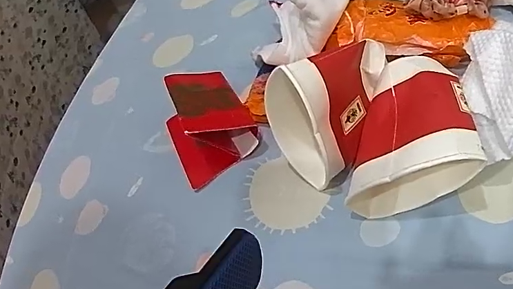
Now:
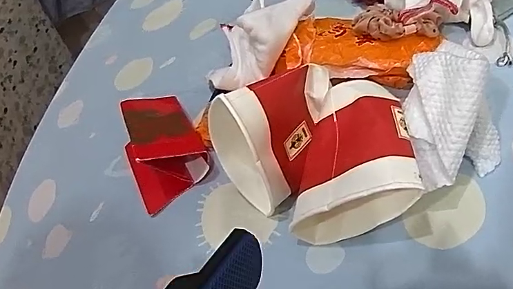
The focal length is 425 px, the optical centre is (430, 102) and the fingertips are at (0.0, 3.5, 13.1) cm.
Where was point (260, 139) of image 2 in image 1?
[320, 111]
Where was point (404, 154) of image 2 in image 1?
[466, 127]
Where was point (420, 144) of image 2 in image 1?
[479, 118]
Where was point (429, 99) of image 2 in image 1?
[489, 74]
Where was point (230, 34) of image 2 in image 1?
[279, 11]
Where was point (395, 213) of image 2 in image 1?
[453, 186]
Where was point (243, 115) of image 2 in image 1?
[304, 85]
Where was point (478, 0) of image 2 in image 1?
out of view
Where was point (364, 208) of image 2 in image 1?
[422, 181]
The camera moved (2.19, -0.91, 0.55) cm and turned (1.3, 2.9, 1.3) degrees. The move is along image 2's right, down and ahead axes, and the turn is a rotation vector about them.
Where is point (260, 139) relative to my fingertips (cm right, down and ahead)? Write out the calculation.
Same point in image 1: (320, 111)
Lens distortion: too large to triangulate
Depth ≈ 22.8 cm
Right of the camera ≈ -9.7 cm
Down from the camera ≈ 2.1 cm
Offset = (right, down, depth) − fingertips = (-9.7, 2.1, 22.8) − (0.0, 3.5, 13.1) = (-9.7, -1.4, 9.7) cm
Would the fingertips close on that exact spot? no
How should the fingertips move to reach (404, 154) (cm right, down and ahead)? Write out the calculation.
Same point in image 1: (466, 127)
Lens distortion: small
Without the rotation = (466, 127) rotated by (-1.3, -2.9, -1.3) degrees = (445, 136)
Disparity in x = 445 − 404 = 41 px
Pixels from centre = 445 − 430 = 15 px
Depth = (focal length × move right − pixels from centre × move ahead) / disparity = (425 × 2.19 − 15 × 0.55) / 41 = (930.75 − 8.25) / 41 = 922.5 / 41 = 22.5 cm
Right of the camera = (x − centre x) × depth / focal length = (404 − 430) × 22.5 / 425 = -1.4 cm
Down from the camera = (y − centre y) × depth / focal length = (154 − 102) × 22.5 / 425 = 2.8 cm
Offset = (right, down, depth) − fingertips = (-1.4, 2.8, 22.5) − (0.0, 3.5, 13.1) = (-1.4, -0.7, 9.4) cm
Would the fingertips close on that exact spot? no
